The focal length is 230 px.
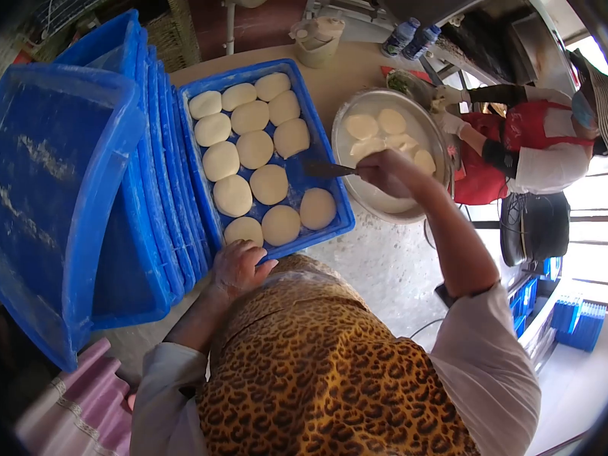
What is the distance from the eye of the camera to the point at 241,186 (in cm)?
52.0

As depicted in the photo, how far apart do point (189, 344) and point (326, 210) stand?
417mm

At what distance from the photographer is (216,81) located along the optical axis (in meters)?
0.466

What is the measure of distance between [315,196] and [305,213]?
0.156 ft

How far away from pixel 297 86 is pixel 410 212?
1.421 feet

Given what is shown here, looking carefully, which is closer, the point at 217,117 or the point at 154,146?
the point at 154,146

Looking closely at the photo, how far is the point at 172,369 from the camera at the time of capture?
26.1cm

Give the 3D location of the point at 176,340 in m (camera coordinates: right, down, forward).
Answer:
(-0.215, 0.192, 0.319)

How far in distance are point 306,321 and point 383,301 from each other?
4.507ft

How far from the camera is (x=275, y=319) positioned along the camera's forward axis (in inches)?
12.48

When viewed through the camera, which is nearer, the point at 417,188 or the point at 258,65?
the point at 417,188

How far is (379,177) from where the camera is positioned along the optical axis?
1.253 ft

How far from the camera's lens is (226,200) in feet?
1.664

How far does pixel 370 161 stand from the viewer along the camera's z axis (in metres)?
0.392

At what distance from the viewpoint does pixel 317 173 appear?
0.463m

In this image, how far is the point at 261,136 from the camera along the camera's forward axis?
538mm

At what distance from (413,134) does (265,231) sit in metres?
0.550

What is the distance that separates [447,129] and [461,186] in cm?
26.9

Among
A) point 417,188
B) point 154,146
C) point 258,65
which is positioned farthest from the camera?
point 258,65

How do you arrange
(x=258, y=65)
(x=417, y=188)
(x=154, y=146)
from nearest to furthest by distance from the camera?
(x=154, y=146) < (x=417, y=188) < (x=258, y=65)

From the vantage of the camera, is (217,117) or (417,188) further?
(217,117)

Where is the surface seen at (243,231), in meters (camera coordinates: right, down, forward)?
(-0.136, 0.010, 0.520)

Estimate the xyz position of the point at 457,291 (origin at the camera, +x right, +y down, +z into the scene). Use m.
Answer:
(0.255, 0.109, 0.318)
